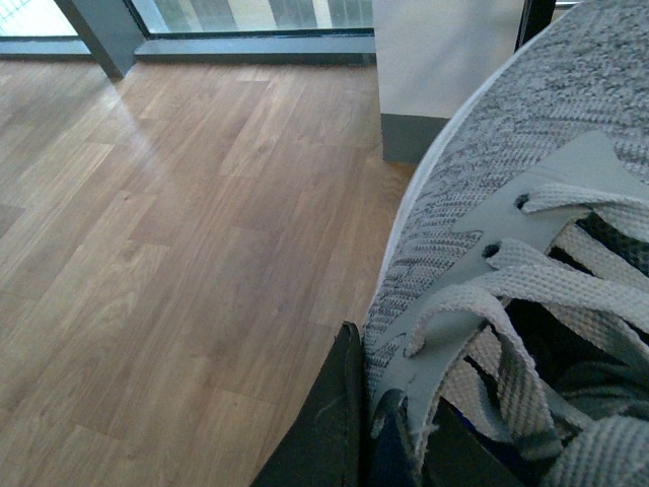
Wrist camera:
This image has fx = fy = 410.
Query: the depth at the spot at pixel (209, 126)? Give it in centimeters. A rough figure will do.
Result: 100 centimetres
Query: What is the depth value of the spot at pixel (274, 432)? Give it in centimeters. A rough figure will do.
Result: 55 centimetres
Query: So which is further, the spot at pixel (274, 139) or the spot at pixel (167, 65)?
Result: The spot at pixel (167, 65)
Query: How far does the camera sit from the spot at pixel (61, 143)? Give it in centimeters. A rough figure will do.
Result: 109 centimetres
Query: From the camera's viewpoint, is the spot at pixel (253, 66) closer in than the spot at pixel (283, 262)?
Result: No
